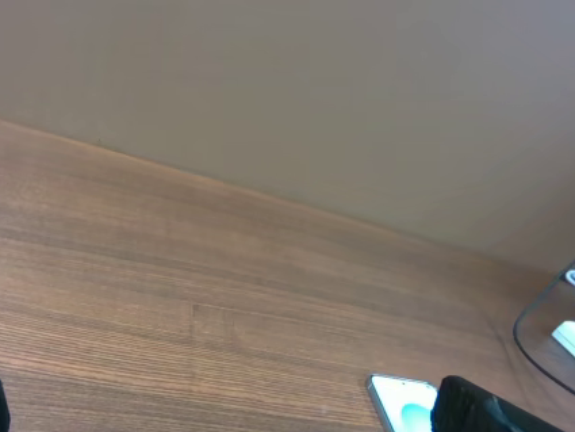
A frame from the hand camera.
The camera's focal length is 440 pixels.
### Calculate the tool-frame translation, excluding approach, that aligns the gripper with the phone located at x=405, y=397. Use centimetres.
15.3 cm right, then 20.5 cm down

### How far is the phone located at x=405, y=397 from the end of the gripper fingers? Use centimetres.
32.6 cm

